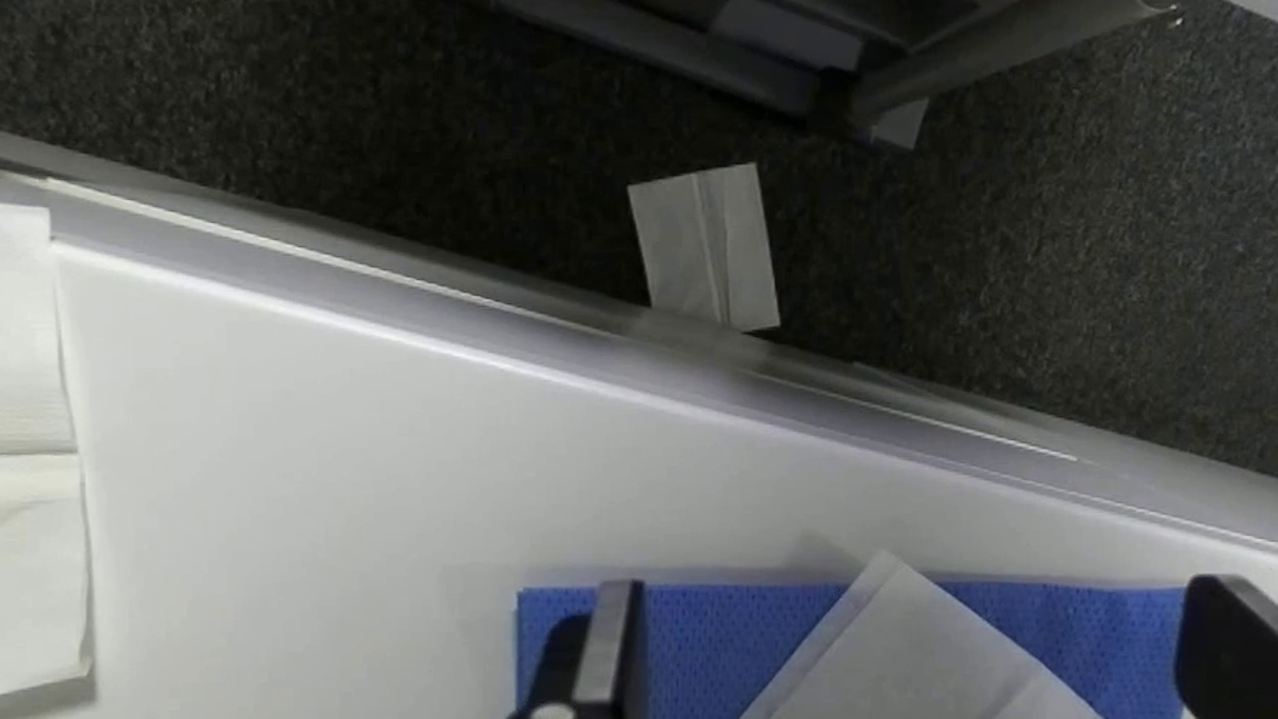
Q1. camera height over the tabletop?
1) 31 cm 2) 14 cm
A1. 1

